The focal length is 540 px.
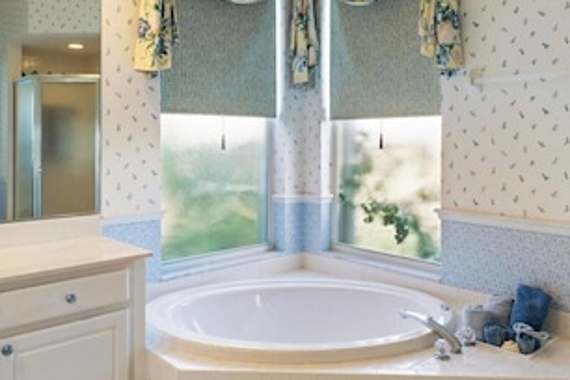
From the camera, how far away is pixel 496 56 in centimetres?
244

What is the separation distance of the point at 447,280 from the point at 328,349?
908 millimetres

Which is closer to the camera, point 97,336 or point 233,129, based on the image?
point 97,336

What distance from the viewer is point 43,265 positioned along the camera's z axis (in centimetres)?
205

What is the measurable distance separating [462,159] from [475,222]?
0.31 meters

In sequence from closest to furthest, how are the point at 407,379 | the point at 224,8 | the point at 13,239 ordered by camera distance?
the point at 407,379 < the point at 13,239 < the point at 224,8

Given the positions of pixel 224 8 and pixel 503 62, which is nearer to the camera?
pixel 503 62

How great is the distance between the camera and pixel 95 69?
8.40 feet

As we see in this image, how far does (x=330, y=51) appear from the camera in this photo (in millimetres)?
3193

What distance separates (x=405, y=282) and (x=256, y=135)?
124 cm

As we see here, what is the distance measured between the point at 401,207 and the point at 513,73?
38.7 inches

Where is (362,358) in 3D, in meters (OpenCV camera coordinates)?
(0.30, 0.64, 2.14)

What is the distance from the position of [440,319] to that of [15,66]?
7.01ft

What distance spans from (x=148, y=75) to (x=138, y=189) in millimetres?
576

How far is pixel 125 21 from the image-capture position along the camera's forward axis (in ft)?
8.59

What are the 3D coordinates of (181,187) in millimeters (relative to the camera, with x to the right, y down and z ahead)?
(-576, -27, 3086)

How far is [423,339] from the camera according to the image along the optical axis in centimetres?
225

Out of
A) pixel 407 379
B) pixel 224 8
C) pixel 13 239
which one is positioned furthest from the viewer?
pixel 224 8

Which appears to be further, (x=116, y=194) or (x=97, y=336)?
(x=116, y=194)

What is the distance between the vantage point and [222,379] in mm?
2101

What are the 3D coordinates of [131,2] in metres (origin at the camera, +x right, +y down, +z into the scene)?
(-0.75, -0.93, 2.63)

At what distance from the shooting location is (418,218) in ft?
9.76

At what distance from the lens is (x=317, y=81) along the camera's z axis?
324cm
